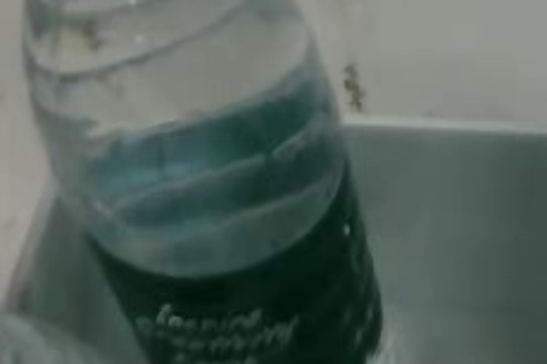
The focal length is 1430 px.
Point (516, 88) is 0 centimetres above the table.
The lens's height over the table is 34 centimetres.
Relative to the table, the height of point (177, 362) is 6 centimetres.
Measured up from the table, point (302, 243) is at 10 centimetres.
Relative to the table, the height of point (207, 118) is 13 centimetres.
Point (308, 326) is 7 centimetres above the table.
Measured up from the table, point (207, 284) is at 10 centimetres.
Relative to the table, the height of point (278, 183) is 11 centimetres.
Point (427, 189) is 6 centimetres above the table.
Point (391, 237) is 4 centimetres above the table.
